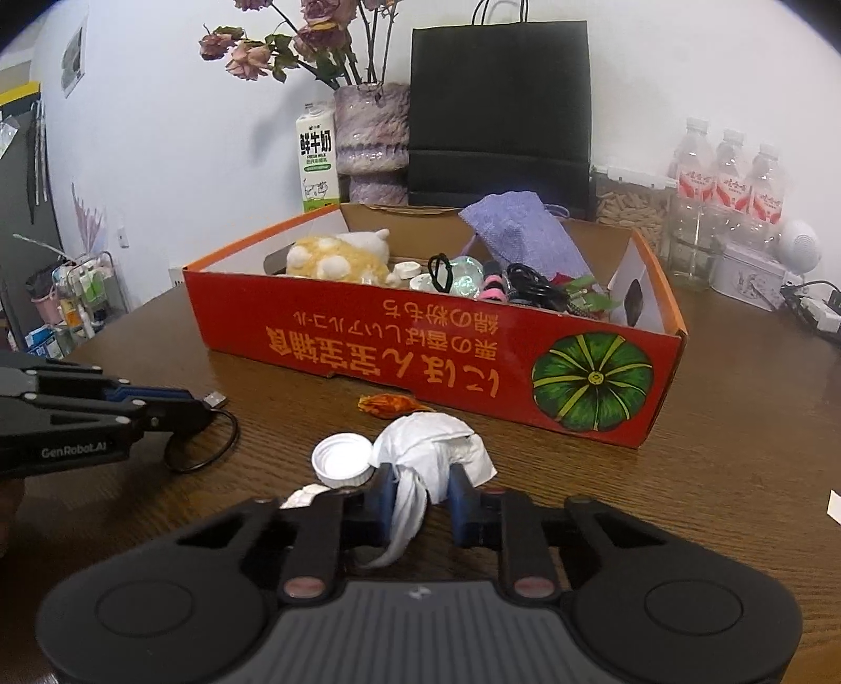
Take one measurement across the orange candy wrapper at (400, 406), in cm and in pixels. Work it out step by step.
Actual span: about 3.7 cm
Edges: (358, 406), (426, 406)
Span in pixels = 426 - 358 = 68 px
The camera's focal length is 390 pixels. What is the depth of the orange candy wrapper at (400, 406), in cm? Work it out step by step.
Depth = focal length * actual span / span in pixels = 390 * 3.7 / 68 = 21.2 cm
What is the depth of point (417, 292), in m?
0.18
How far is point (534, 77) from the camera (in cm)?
36.9
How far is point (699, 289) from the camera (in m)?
0.38
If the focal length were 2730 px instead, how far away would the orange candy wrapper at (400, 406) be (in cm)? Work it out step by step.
Depth = focal length * actual span / span in pixels = 2730 * 3.7 / 68 = 148.5 cm
